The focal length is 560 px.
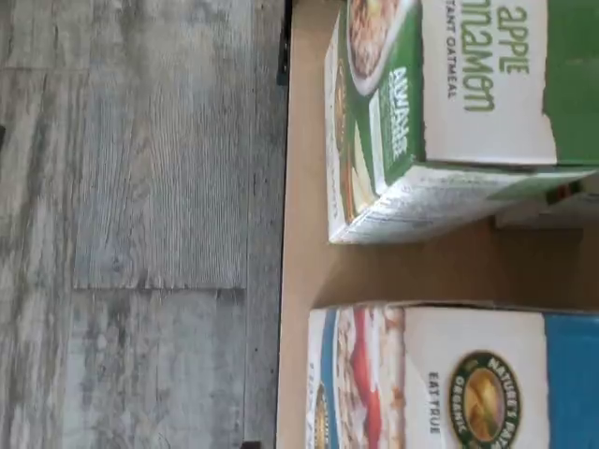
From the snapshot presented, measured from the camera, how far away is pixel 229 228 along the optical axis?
1.470 ft

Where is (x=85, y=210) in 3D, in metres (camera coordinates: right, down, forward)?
(-0.174, -0.019, 0.444)

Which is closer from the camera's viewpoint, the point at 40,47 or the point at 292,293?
the point at 292,293

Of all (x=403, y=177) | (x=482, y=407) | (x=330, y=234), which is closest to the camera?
(x=482, y=407)

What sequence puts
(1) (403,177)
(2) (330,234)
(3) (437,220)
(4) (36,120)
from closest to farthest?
(1) (403,177), (3) (437,220), (2) (330,234), (4) (36,120)

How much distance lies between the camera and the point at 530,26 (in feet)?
0.593

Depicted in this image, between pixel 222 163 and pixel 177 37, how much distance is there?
11.4cm

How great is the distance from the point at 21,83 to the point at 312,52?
9.62 inches

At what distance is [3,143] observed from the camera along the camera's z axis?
17.74 inches

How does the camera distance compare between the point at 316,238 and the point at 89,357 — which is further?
the point at 89,357

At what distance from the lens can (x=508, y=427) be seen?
6.27 inches

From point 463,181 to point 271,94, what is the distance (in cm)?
30.8

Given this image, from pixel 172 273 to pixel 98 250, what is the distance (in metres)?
0.060

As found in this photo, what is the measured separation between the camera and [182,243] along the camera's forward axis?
0.444m

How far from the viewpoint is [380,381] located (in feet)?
0.577

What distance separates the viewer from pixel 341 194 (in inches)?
11.73

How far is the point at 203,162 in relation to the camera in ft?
1.494

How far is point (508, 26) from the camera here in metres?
0.180

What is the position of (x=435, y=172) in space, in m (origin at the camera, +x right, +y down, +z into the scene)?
(0.040, -0.020, 0.178)

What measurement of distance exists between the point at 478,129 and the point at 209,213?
306 mm

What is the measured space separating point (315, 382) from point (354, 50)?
0.543ft

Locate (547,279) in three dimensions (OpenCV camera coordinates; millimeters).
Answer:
(159, 29, 376)
